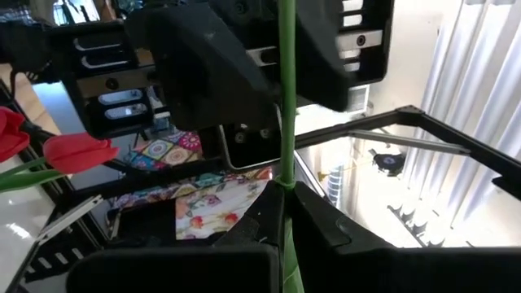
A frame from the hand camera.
Query: Suppose the image is rotated so its right edge becomes the top edge. Would the green stem at pixel (x=290, y=72) be below or above the tulip at pixel (x=75, y=153)?
Result: above
Query: Discarding the one that sits higher in the picture, which of the tulip at pixel (x=75, y=153) or the green stem at pixel (x=290, y=72) is kept?
Result: the tulip
Query: To decrease the gap between the green stem at pixel (x=290, y=72) and the tulip at pixel (x=75, y=153) by moving only the green stem at pixel (x=290, y=72), do I sweep it left or right in the image?
Result: left
Query: Suppose a depth sensor's output is colored so far things are bright and near things are dark. Which of the green stem at pixel (x=290, y=72) or the tulip at pixel (x=75, y=153) shows up brighter?
Result: the tulip
